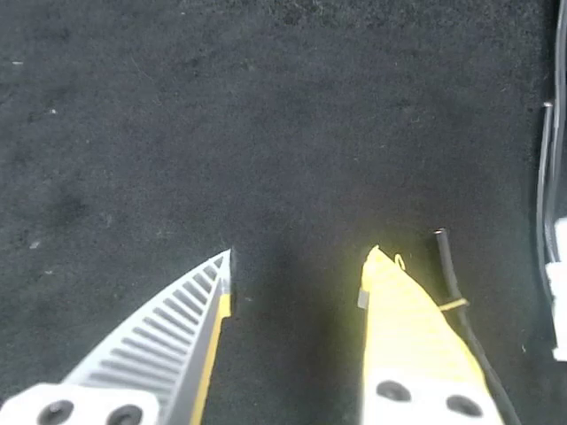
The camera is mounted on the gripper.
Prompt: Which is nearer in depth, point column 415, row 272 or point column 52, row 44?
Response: Point column 52, row 44

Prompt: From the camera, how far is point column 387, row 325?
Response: 9.3 cm

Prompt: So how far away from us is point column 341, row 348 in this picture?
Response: 15.4 cm

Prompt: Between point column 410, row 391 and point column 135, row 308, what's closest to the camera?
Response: Point column 410, row 391

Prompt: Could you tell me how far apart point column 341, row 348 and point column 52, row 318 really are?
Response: 10.5 cm

